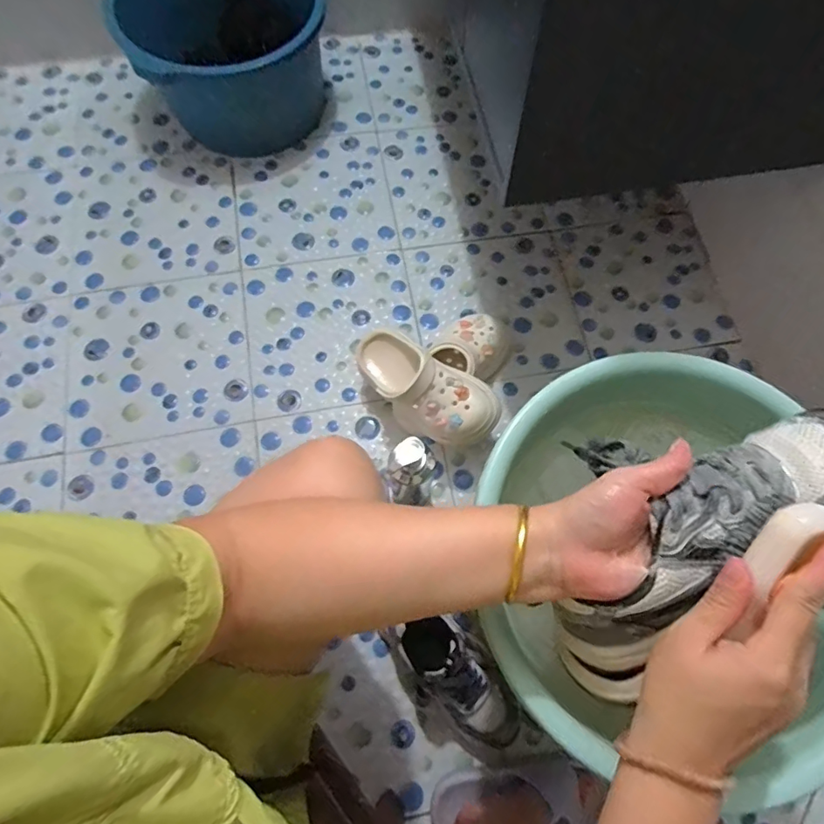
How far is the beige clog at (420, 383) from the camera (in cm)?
75.2
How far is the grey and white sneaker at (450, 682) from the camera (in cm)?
66.7
